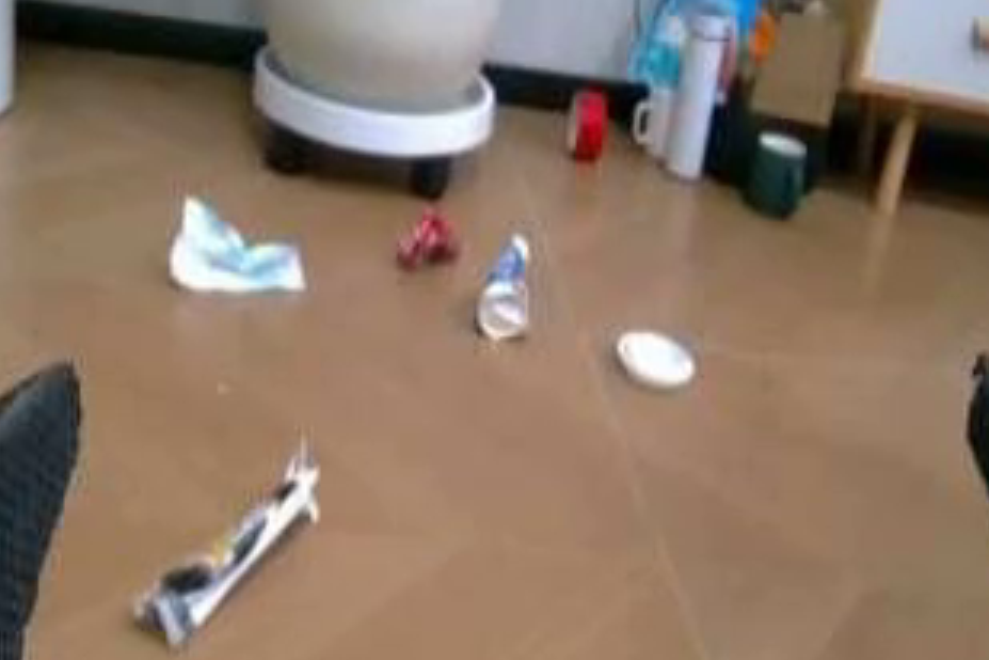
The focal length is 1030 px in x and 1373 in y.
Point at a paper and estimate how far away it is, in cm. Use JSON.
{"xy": [212, 261], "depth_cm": 127.5}
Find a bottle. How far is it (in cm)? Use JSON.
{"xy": [712, 30], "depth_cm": 178.2}
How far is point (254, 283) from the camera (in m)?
1.296
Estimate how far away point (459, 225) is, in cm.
154.5
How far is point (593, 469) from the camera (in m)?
1.091
